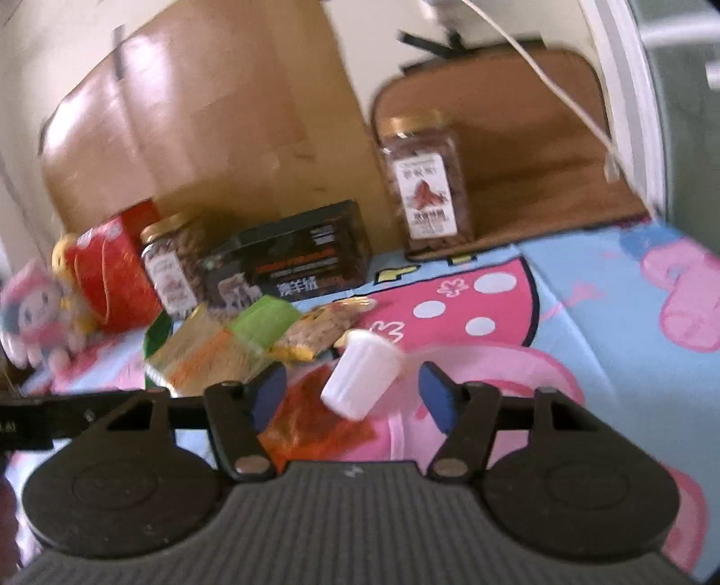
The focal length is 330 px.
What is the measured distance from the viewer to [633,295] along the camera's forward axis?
0.638 ft

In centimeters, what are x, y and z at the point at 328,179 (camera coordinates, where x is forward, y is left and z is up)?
(49.4, 3.4, 16.7)

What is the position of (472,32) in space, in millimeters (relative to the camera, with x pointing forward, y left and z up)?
(352, -174, 366)

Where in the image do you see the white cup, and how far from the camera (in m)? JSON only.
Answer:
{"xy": [361, 379], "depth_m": 0.190}

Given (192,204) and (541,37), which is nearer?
(541,37)

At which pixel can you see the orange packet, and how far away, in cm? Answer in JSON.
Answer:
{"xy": [315, 427], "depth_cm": 19.2}

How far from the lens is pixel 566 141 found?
390 millimetres

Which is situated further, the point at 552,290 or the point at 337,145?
the point at 337,145

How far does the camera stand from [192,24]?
37.8 cm

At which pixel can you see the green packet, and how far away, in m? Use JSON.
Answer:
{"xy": [265, 323], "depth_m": 0.316}

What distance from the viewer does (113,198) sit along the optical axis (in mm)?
548

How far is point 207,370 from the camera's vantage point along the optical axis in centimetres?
23.5

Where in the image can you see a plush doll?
[31, 310]

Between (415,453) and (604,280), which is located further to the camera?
(604,280)

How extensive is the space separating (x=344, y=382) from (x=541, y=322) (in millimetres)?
147

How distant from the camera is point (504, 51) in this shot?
0.350 metres

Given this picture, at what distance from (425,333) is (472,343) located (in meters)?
0.041

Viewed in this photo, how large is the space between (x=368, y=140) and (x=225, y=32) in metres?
0.299

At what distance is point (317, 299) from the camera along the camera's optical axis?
0.383 metres

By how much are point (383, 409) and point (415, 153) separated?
280 mm

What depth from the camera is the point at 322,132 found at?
0.460m
